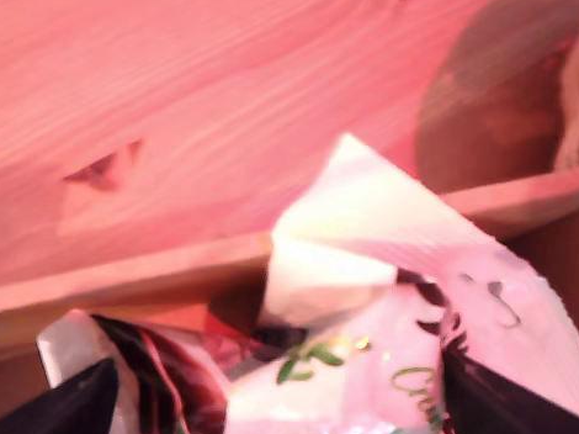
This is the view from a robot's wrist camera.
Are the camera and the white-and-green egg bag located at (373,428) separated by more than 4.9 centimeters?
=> yes
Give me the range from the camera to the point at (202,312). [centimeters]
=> The depth is 17.5 centimeters.
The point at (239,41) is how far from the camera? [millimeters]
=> 205 millimeters, roughly.
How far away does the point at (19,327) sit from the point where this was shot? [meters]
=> That's 0.131 meters.
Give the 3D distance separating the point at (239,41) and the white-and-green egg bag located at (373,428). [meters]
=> 0.145 meters or so.
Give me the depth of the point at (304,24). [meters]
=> That's 0.209 meters.
